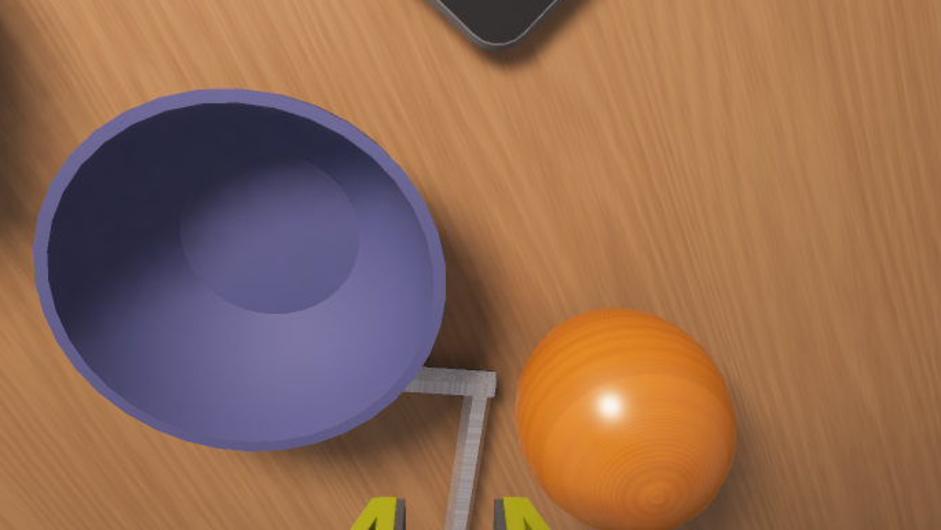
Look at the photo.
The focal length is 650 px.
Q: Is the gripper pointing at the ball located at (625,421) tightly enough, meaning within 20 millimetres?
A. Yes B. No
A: B.
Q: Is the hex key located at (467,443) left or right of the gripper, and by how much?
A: 6 millimetres right
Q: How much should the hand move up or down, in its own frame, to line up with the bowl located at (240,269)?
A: 15 millimetres up
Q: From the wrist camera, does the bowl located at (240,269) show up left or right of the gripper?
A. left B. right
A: A.
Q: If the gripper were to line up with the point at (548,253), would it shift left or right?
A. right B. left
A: A.
